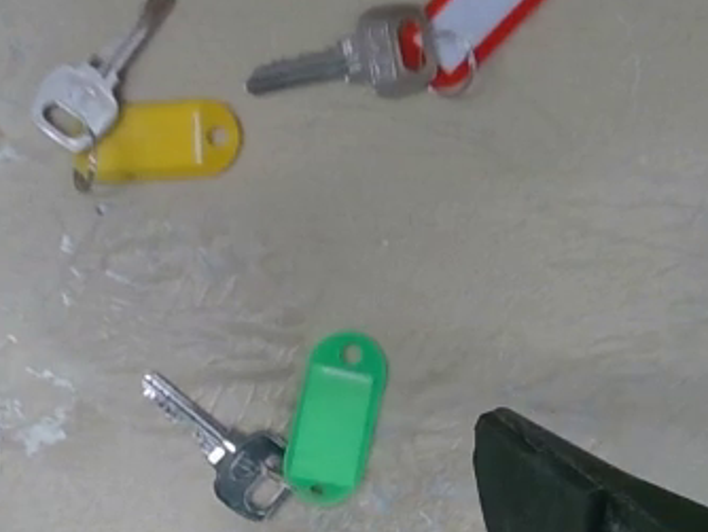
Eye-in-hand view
If the arm picks up objects in order from the right of the image to the left, which does it grab first, the yellow-tagged key at (143,128) or the green-tagged key at (302,427)?
The green-tagged key
After img = np.flipud(img), which side of the green-tagged key at (302,427) is the yellow-tagged key at (143,128) on, right or left?
Left
Which is safer from a crop that removes the top part of the photo, the green-tagged key at (302,427) or the yellow-tagged key at (143,128)?
The green-tagged key
Discarding the one that sits lower in the picture, which of the yellow-tagged key at (143,128) or the green-tagged key at (302,427) is kept?
The yellow-tagged key
In the camera view, which side of the red-tagged key at (427,32), left or right, faces away from the gripper?
Right
